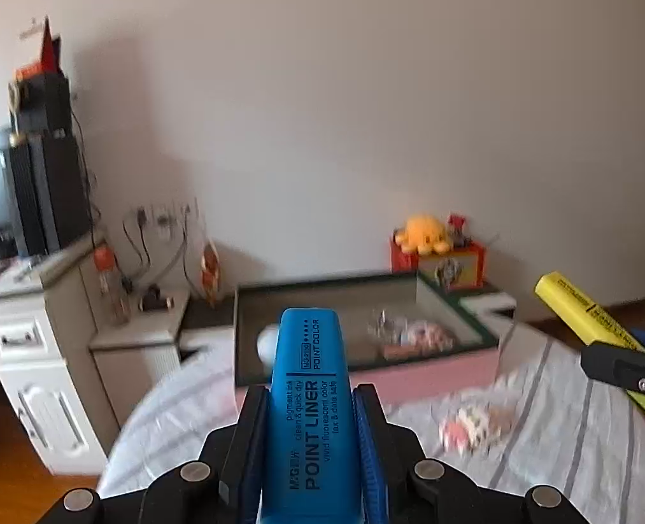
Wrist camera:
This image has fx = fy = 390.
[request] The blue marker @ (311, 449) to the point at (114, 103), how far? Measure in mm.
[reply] That's roughly 1461 mm.
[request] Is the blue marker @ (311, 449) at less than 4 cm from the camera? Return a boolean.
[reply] false
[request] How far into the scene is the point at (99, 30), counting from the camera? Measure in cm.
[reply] Roughly 109 cm.
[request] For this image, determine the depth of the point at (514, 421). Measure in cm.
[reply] Approximately 33 cm.
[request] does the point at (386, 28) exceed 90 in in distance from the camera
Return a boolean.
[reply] false
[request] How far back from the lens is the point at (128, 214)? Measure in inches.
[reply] The camera is 51 in from the point at (128, 214).
